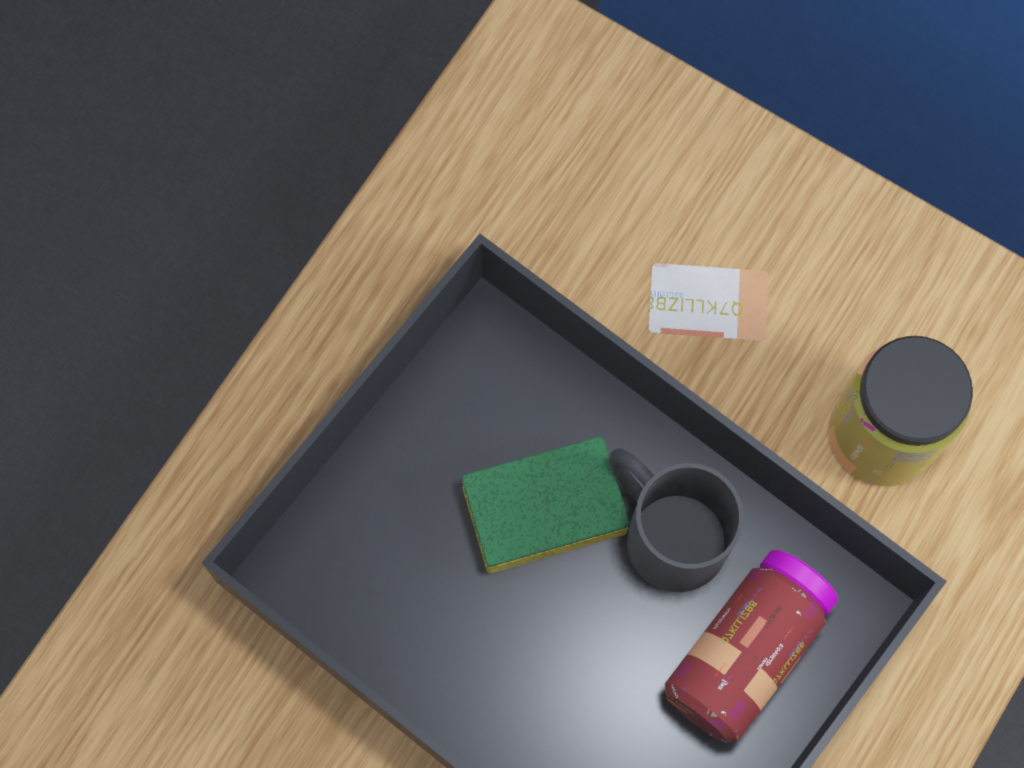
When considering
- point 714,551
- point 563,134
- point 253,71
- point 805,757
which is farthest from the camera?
point 253,71

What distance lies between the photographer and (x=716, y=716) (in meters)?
1.28

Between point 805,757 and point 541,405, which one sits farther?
point 541,405

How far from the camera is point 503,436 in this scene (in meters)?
1.39

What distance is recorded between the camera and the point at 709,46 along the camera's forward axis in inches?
71.97

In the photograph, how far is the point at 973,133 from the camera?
1.68 m

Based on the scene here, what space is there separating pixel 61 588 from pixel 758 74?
0.90 m

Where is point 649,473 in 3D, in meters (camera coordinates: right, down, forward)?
(0.093, 0.060, 1.306)

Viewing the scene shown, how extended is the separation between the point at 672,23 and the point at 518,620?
709 millimetres

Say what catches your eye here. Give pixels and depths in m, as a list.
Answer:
- card (708, 302): 1.426 m
- jar (751, 646): 1.292 m

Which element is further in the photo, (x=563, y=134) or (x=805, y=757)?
(x=563, y=134)

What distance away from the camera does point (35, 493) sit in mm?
2067

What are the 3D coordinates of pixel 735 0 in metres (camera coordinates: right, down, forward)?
(0.199, -0.342, 1.722)

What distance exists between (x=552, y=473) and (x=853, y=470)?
21.6cm

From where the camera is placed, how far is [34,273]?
2135 mm

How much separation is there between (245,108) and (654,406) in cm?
94.7

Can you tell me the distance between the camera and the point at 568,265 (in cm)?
143.4

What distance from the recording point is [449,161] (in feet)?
4.78
